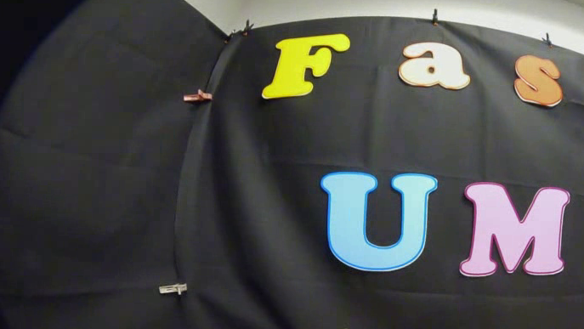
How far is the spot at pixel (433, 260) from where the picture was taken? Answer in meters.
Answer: About 0.625 m.
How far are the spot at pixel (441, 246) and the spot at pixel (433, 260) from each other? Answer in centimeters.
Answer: About 5.3 cm.
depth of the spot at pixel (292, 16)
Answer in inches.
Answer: About 42.3 in.
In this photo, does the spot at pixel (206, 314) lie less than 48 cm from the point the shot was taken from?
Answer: No.
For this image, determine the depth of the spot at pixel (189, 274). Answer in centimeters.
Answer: About 84.3 cm.
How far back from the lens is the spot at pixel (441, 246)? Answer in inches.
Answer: About 24.7 in.
